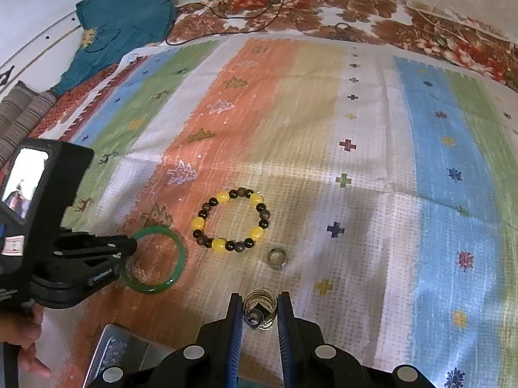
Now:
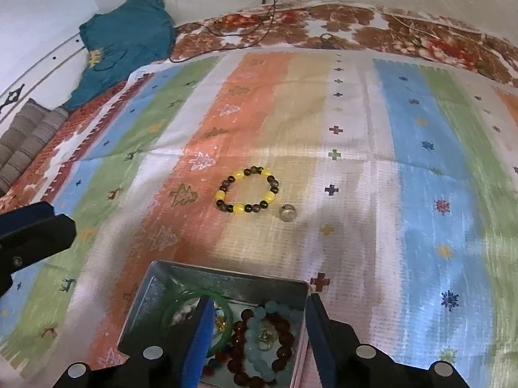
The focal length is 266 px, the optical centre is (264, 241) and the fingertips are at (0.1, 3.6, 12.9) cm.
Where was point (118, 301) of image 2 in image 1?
[82, 342]
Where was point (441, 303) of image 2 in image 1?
[445, 384]
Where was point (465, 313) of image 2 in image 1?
out of view
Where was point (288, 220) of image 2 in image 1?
[277, 267]
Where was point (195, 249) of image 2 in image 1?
[164, 295]
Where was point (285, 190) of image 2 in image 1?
[276, 226]
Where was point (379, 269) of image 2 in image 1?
[382, 347]
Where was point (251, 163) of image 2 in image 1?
[238, 182]
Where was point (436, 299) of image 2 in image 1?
[440, 380]
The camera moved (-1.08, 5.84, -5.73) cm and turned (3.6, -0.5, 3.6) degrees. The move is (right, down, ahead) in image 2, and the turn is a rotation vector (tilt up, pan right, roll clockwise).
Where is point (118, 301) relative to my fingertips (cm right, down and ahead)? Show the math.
In image 1: (82, 342)
Lens distortion: too large to triangulate
Depth by eye ≈ 24.8 cm
Right of the camera ≈ -15.6 cm
Down from the camera ≈ 6.5 cm
Offset = (right, down, depth) - fingertips = (-15.6, 6.5, 24.8) - (0.1, 3.6, 12.9) = (-15.7, 2.9, 11.9) cm
Would the fingertips close on that exact spot? no
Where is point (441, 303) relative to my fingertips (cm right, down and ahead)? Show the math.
In image 1: (445, 384)
Lens distortion: too large to triangulate
Depth by eye ≈ 20.5 cm
Right of the camera ≈ 16.7 cm
Down from the camera ≈ 5.9 cm
Offset = (right, down, depth) - fingertips = (16.7, 5.9, 20.5) - (0.1, 3.6, 12.9) = (16.6, 2.3, 7.6) cm
Would the fingertips close on that exact spot? no
